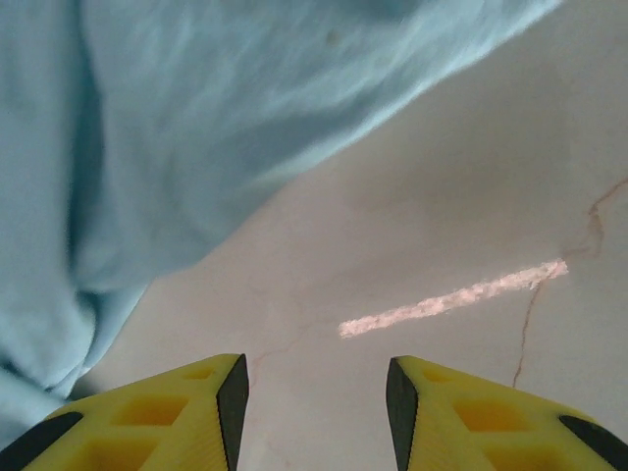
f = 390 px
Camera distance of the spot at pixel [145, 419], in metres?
It's roughly 0.072 m from the lens.
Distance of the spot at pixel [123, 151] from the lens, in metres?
It's 0.140 m away.
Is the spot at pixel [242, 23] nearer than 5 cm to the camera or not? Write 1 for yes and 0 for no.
0
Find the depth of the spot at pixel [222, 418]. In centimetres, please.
Close to 7.4 cm.
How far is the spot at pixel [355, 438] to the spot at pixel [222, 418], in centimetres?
About 12.4 cm apart.
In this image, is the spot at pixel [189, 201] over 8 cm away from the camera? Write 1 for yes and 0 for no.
1
